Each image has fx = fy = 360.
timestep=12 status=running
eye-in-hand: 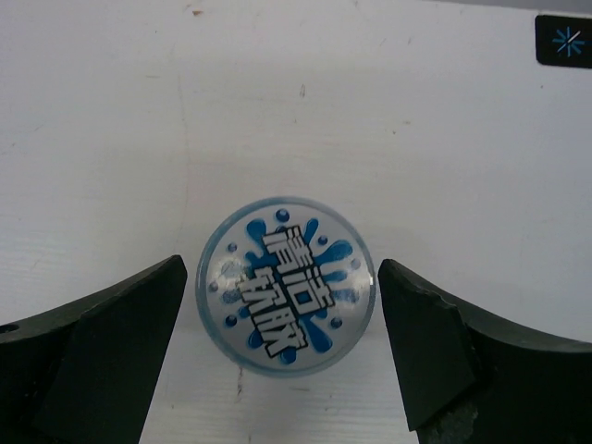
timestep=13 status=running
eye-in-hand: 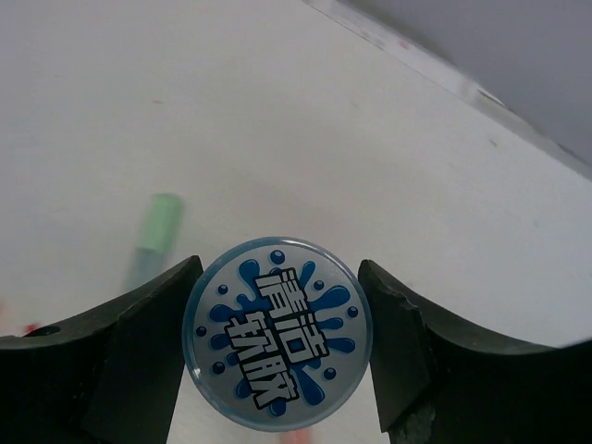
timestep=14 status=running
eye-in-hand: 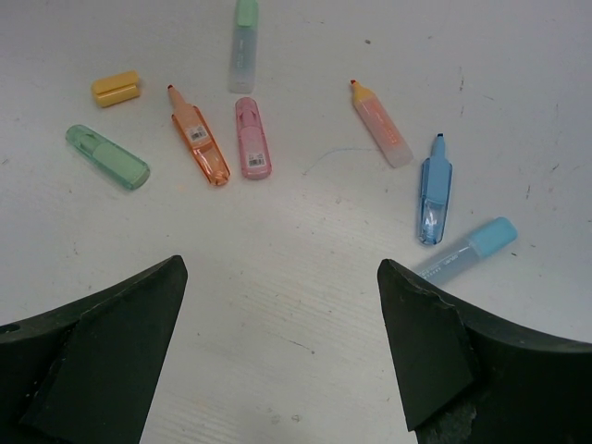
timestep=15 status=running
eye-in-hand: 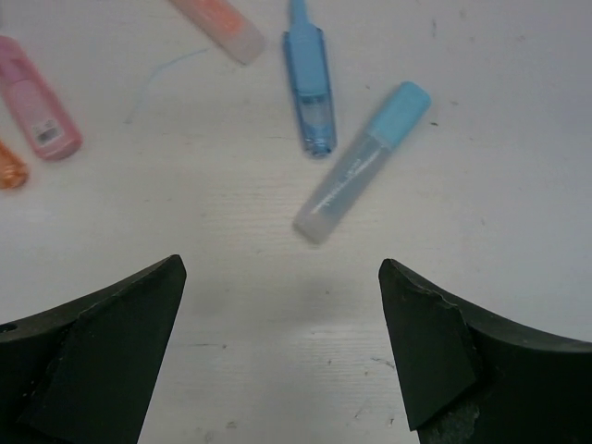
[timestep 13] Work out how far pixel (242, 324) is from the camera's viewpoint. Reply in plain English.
Maybe 11.0 centimetres.

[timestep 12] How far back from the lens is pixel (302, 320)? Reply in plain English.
It's roughly 12.7 centimetres from the lens.

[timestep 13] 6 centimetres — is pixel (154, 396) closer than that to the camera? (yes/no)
No.

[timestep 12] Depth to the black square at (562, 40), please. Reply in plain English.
Close to 22.5 centimetres.

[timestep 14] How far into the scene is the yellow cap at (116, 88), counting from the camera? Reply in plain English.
Maybe 33.4 centimetres.

